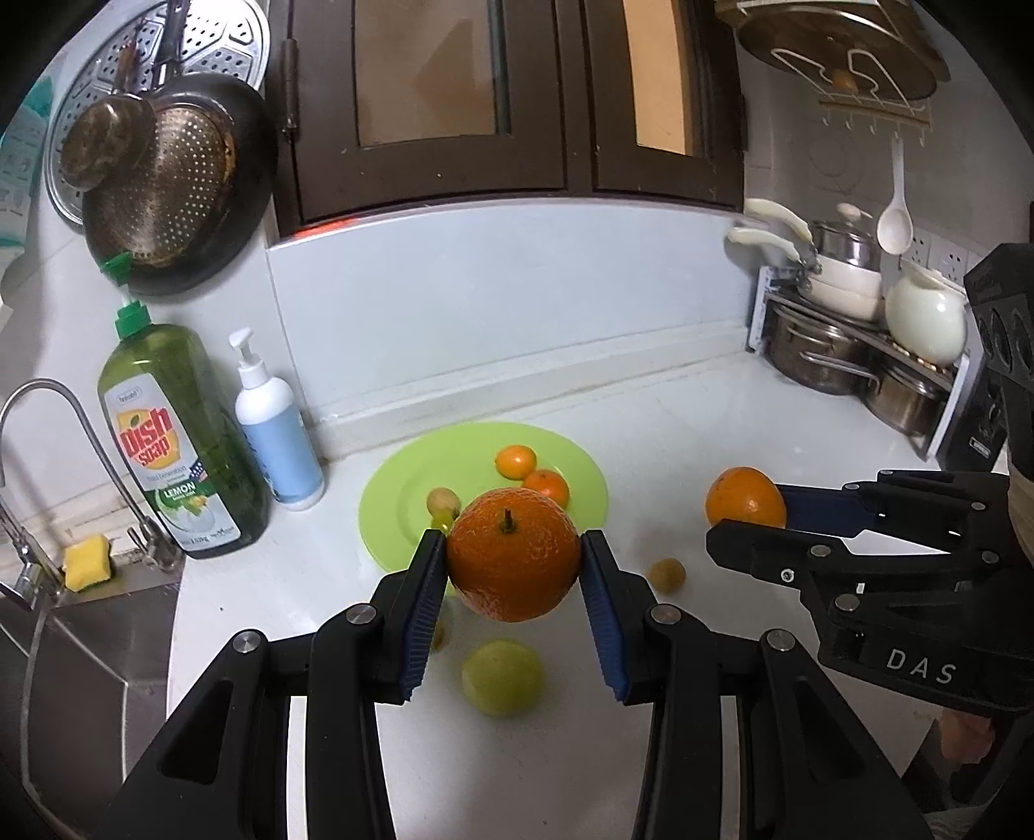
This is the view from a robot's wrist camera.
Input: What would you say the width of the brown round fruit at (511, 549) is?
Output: about 3.7 centimeters
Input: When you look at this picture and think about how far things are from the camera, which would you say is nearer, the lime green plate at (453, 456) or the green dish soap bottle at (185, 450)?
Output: the green dish soap bottle
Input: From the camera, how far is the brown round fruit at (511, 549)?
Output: about 10.1 centimeters
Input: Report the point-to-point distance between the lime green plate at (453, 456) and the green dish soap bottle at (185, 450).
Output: about 26.6 centimeters
